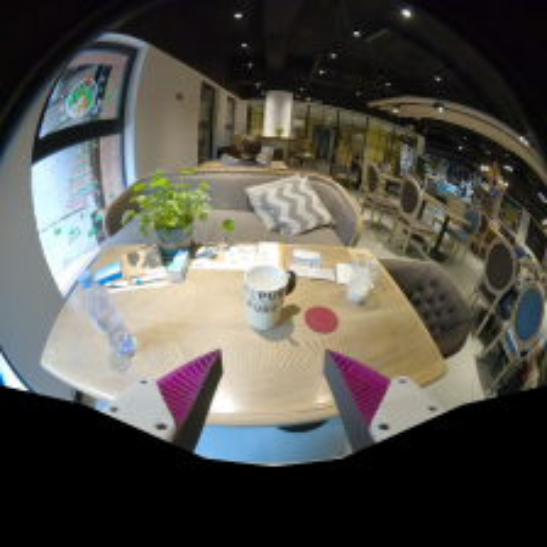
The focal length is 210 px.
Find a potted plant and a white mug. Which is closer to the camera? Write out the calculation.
Potted plant: pixel (174, 208), depth ≈ 57.1 cm
White mug: pixel (267, 306), depth ≈ 43.3 cm
Compare the depths: 43.3 < 57.1
Closer: white mug
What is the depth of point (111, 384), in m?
0.299
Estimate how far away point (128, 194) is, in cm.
125.3
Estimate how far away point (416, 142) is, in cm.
450.4
